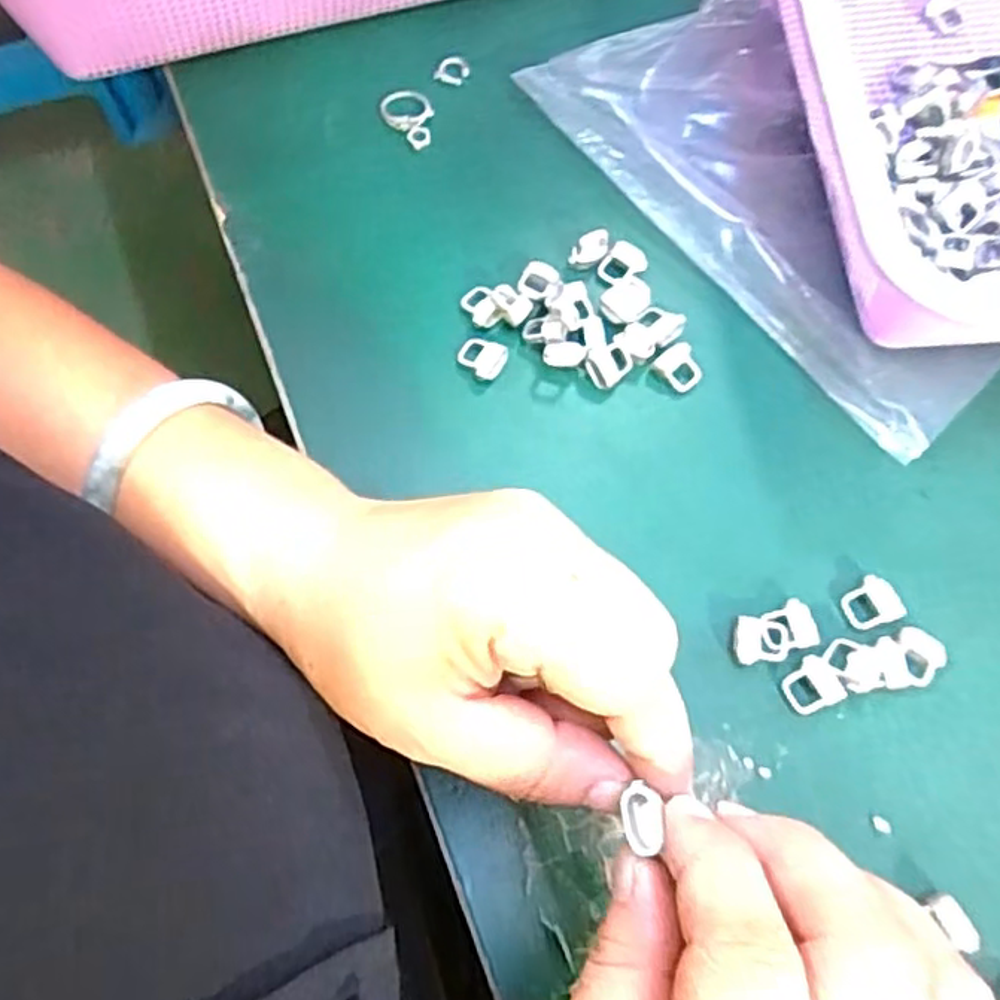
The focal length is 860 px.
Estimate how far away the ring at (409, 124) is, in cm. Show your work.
Opposite edges: (414, 90), (414, 151)
Actual size ≈ 2.7 cm
Size in the image = 151 − 90 = 61 px
Distance = focal length × actual size ÷ size in the image = 860 × 2.7 ÷ 61 = 38.1 cm
